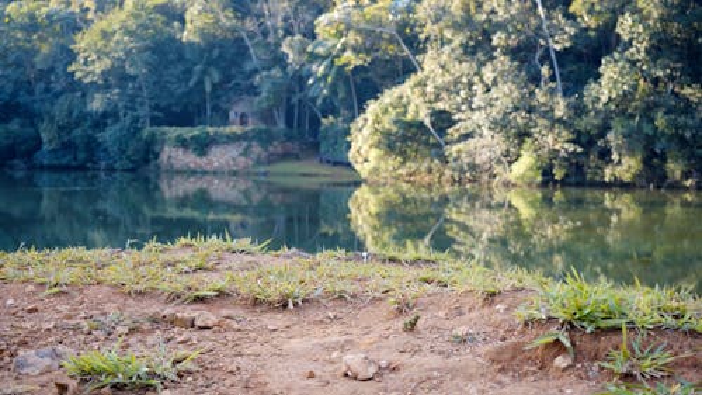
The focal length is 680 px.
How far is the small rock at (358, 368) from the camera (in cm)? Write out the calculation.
Opposite edges: (341, 367), (378, 367)
Physical size ≈ 15.5 cm
Size in pixels = 378 − 341 = 37 px
Depth = focal length × physical size / size in pixels = 680 × 15.5 / 37 = 284.9 cm
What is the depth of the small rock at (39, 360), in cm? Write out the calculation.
Opposite edges: (13, 364), (73, 352)
Physical size ≈ 26.5 cm
Size in pixels = √((73 − 13)² + (364 − 352)²) = 61 px
Depth = focal length × physical size / size in pixels = 680 × 26.5 / 61 = 295.4 cm
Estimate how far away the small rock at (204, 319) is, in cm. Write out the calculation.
Opposite edges: (193, 321), (218, 321)
Physical size ≈ 12.9 cm
Size in pixels = 218 − 193 = 25 px
Depth = focal length × physical size / size in pixels = 680 × 12.9 / 25 = 350.9 cm
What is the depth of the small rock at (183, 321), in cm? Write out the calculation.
Opposite edges: (172, 318), (194, 321)
Physical size ≈ 11.5 cm
Size in pixels = √((194 − 172)² + (321 − 318)²) = 22 px
Depth = focal length × physical size / size in pixels = 680 × 11.5 / 22 = 355.5 cm
